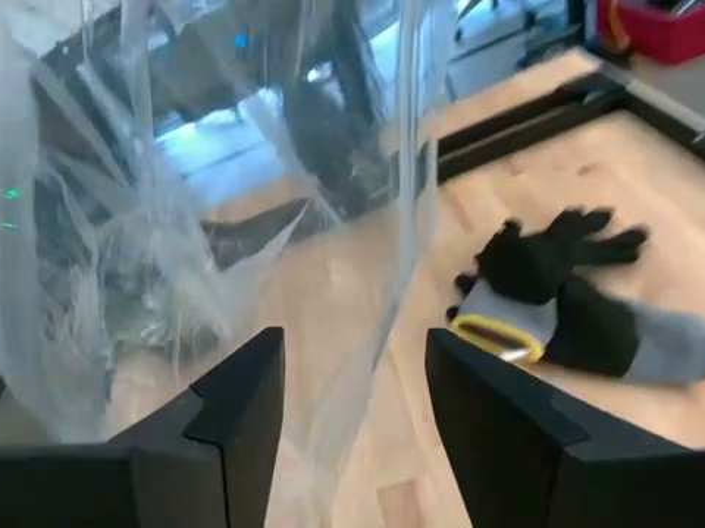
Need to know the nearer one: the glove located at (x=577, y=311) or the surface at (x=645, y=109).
the glove located at (x=577, y=311)
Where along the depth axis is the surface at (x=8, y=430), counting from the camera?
roughly 175.3cm
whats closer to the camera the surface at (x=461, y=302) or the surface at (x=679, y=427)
the surface at (x=679, y=427)
